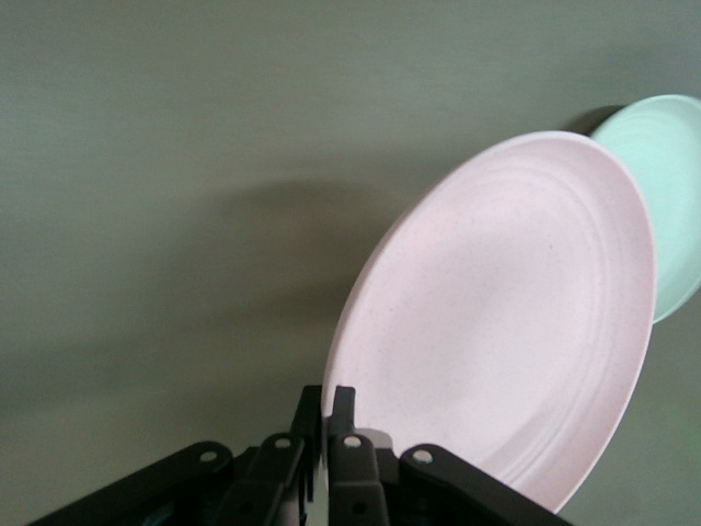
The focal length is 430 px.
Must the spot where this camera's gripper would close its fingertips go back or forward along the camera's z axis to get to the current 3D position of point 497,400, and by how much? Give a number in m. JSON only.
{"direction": "forward", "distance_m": 0.043}

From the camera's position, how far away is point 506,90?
0.310 m

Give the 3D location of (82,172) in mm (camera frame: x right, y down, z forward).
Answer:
(-154, -54, 239)

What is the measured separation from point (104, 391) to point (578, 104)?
402 mm

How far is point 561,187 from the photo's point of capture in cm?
17.7

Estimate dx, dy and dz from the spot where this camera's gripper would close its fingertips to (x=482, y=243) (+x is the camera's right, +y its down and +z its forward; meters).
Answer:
(0.065, -0.072, 0.015)

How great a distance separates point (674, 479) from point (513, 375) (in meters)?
0.464

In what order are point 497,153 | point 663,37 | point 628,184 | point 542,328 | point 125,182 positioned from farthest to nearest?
point 663,37 > point 125,182 > point 542,328 > point 628,184 > point 497,153

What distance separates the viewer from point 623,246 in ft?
0.647

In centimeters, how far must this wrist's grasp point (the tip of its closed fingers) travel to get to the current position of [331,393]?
2.8

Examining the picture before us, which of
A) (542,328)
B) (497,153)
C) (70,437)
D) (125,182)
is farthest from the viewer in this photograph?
(70,437)

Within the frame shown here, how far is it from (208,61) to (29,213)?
13.2 centimetres

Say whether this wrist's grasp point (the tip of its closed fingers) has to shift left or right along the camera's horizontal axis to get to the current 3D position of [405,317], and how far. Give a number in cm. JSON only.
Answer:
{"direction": "right", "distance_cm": 3.1}

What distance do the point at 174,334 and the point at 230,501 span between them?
20.9 cm

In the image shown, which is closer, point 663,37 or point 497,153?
point 497,153

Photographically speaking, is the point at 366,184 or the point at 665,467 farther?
the point at 665,467

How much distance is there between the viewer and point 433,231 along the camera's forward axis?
6.54 inches

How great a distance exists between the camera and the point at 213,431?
300 millimetres

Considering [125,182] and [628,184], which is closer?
[628,184]

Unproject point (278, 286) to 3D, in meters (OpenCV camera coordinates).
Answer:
(-0.051, 0.013, 0.291)

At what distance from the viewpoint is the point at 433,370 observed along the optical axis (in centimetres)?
18.6

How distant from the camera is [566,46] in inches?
12.47

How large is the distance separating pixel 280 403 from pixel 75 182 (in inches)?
7.71

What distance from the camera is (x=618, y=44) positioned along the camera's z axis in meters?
0.331

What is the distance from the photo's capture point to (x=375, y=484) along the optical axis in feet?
0.306

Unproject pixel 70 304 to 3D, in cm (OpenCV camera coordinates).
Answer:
(-16.9, 2.2, 25.2)

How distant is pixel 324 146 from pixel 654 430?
47.5 centimetres
